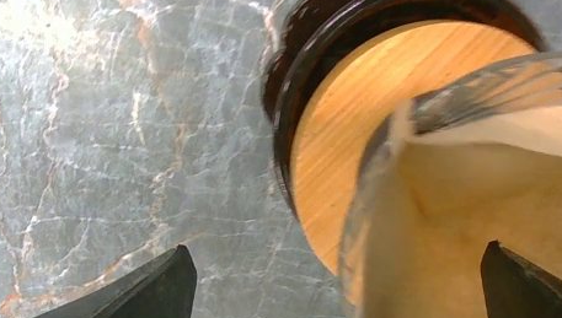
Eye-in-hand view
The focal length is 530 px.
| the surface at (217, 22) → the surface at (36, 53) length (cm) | 7.5 |
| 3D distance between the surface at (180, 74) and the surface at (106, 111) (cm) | 3.7 |
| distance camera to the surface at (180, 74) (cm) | 24.7 |
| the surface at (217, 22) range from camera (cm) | 24.1 |
